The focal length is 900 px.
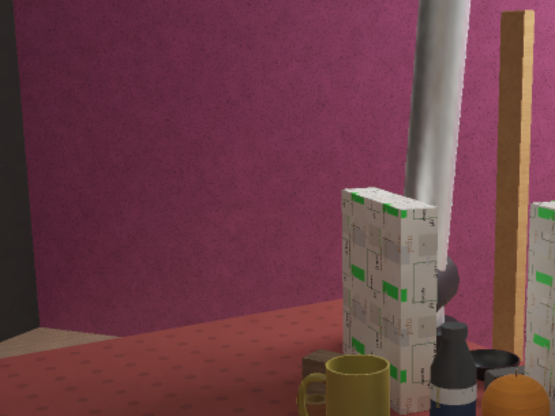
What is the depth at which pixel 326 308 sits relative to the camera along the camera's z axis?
168.4 centimetres

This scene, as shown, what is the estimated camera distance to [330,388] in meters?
1.019

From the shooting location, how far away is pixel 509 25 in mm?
2635

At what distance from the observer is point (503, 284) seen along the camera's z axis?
275.1 cm

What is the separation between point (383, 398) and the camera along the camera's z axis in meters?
1.014

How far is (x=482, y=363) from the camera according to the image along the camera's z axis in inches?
51.73

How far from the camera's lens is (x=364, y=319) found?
4.102ft
